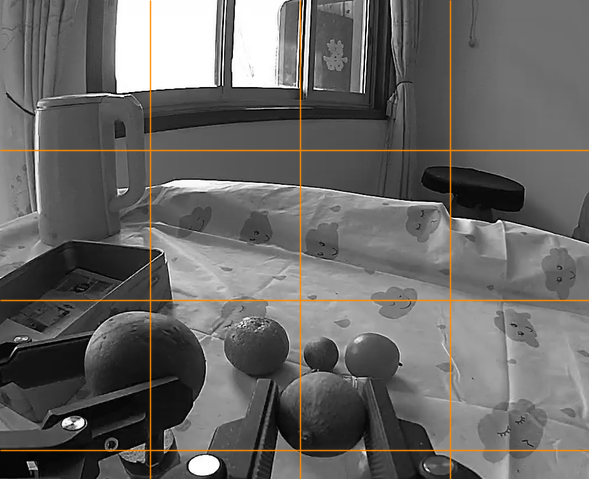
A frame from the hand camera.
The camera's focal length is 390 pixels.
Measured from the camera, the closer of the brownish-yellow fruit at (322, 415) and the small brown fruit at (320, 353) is the brownish-yellow fruit.
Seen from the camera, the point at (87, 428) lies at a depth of 90 millimeters.
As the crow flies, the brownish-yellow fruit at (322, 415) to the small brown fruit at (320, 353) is 179 millimeters.
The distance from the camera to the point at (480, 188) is 1883 millimeters.
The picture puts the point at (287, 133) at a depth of 1827 millimeters.
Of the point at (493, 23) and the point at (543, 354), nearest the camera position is the point at (543, 354).
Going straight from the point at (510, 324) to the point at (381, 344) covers 166 millimeters.
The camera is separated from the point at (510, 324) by 334 millimeters.
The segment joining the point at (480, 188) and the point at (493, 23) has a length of 1209 millimeters.
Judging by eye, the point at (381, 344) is 263 millimeters from the camera.
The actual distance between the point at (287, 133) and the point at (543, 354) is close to 1676 millimeters.
